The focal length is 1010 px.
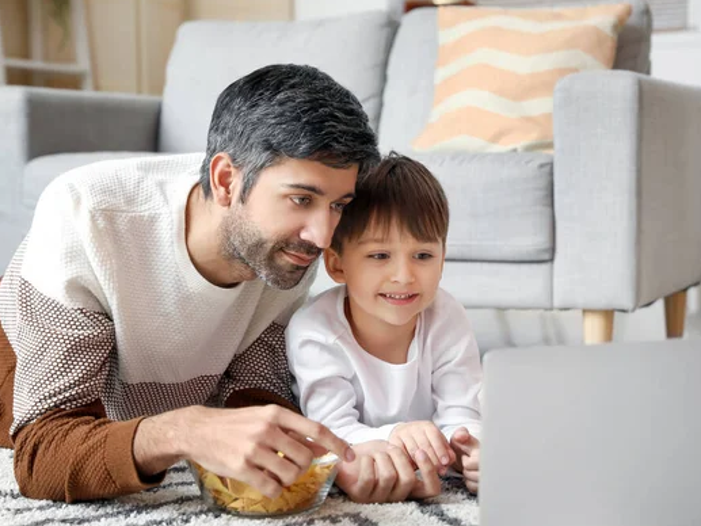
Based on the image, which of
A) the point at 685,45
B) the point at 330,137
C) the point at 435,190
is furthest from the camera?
the point at 685,45

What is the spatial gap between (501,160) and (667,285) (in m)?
0.48

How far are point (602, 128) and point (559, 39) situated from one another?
0.57 metres

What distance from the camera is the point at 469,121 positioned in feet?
8.19

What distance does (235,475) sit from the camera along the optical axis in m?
0.97

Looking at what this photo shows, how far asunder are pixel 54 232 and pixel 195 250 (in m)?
0.17

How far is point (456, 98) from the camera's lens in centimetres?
258

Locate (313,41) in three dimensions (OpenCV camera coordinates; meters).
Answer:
(-0.11, -0.65, 2.97)

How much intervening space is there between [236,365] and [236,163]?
1.16ft

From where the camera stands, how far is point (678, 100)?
226 cm

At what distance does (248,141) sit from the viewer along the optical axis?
117 centimetres

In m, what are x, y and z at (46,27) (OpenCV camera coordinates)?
(-1.31, -1.01, 4.32)

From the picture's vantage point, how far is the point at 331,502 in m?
1.18

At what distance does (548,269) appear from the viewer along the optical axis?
84.1 inches

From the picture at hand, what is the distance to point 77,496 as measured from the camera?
1.13 m

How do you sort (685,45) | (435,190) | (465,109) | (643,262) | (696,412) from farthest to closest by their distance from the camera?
(685,45)
(465,109)
(643,262)
(435,190)
(696,412)

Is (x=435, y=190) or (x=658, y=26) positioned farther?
(x=658, y=26)

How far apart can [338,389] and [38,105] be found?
1.77 m

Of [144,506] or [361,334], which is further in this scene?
[361,334]

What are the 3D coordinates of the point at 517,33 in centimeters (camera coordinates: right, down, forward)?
(43, -59, 258)

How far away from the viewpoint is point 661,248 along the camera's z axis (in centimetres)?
218

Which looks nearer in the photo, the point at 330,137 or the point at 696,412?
the point at 696,412

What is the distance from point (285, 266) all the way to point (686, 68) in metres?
3.48
